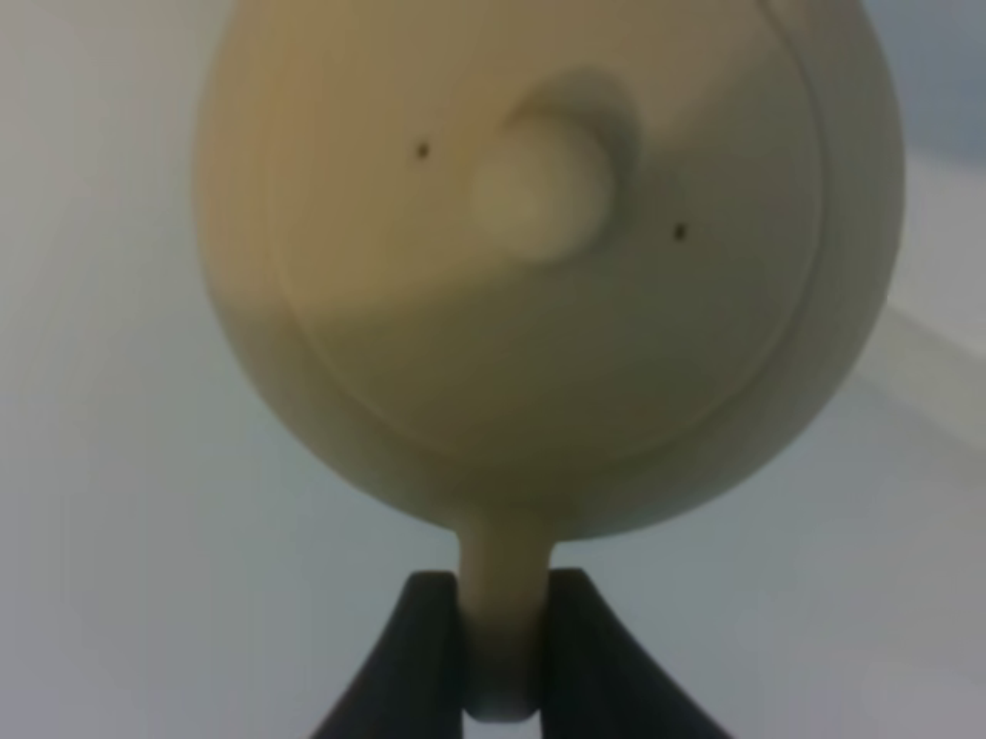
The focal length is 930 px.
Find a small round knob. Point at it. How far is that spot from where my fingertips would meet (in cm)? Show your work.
Where the fingertips would meet: at (526, 603), depth ≈ 12.4 cm
Small round knob: at (546, 180), depth ≈ 8.9 cm
Forward = object depth − fingertip depth = 8.9 − 12.4 = -3.5 cm
Right of the fingertips ≈ 0.1 cm
Down from the fingertips ≈ -4.9 cm
Distance = √(forward² + right² + down²) = √((-3.5)² + 0.1² + (-4.9)²) = 6.0 cm
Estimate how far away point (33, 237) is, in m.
0.239
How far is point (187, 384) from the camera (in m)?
0.256
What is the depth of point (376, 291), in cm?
9.8
